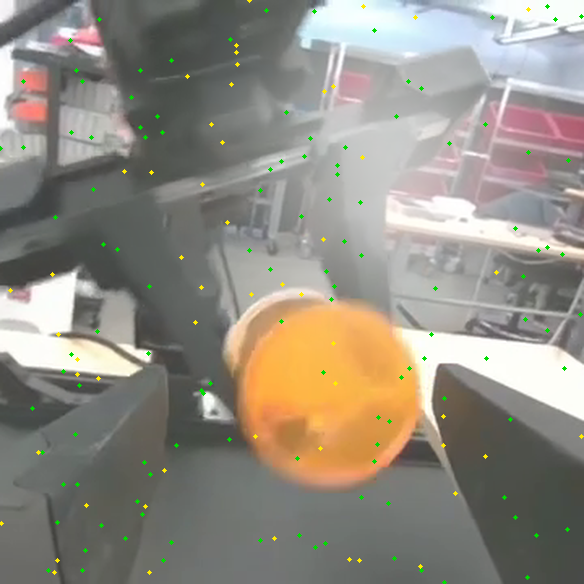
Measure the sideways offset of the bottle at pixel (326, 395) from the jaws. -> right: 7 millimetres
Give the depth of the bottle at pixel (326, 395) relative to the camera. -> 116 millimetres
